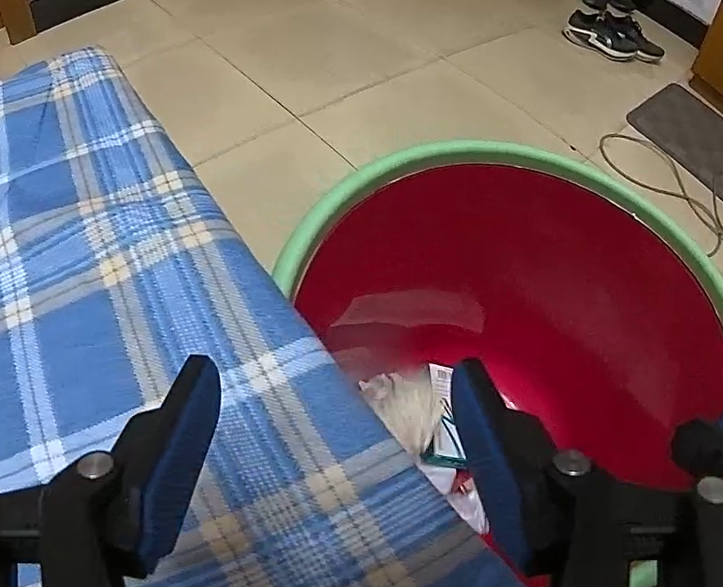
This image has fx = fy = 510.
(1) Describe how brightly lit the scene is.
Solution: Fairly well lit
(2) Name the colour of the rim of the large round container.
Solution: Light green
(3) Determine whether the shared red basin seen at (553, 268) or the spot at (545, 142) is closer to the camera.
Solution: The shared red basin seen at (553, 268).
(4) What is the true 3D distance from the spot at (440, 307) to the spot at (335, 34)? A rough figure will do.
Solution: 121 centimetres.
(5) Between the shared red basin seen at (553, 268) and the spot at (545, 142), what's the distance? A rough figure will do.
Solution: 93 centimetres.
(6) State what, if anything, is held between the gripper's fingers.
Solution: Nothing is clearly held
